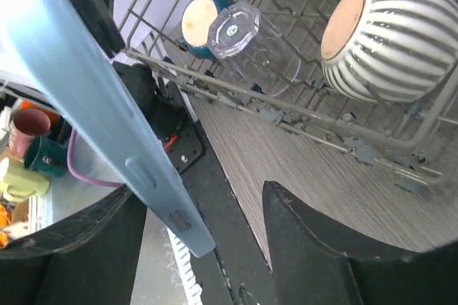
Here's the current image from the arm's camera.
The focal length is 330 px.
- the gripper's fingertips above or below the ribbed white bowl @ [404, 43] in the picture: below
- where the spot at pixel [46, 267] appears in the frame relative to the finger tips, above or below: below
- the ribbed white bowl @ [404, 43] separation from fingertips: 18 cm
